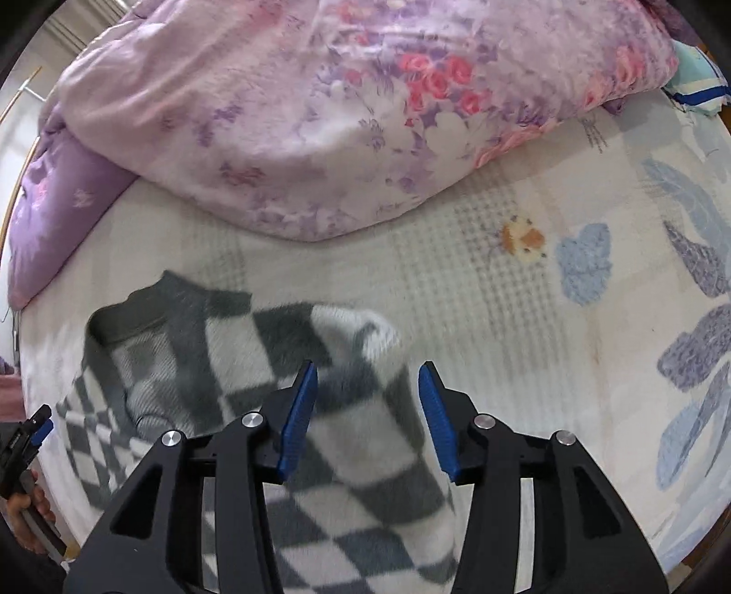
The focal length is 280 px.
Depth estimate for the dark collar at (133, 315), please. In millimetres, please. Roughly is fine. Tell me briefly.
Answer:
Maybe 236 mm.
The pale patterned bedsheet at (571, 297) vs the pink floral quilt at (346, 100): how much deeper into the scene is the first? In millimetres, please. Roughly is fine. Tell me briefly.
Answer:
The pale patterned bedsheet at (571, 297) is 33 mm farther back.
Quick one: depth of pixel (405, 442)? In millimetres, please. Roughly is fine. Tell me briefly.
Answer:
Estimated at 179 mm.
I want to know how far pixel (396, 528) is from the camera. In millimetres, please. Roughly is fine. Tell me briefly.
Answer:
Approximately 167 mm.
i need the depth for pixel (147, 136)
In millimetres, please. Roughly is fine. Tell me briefly.
Answer:
Depth: 177 mm.
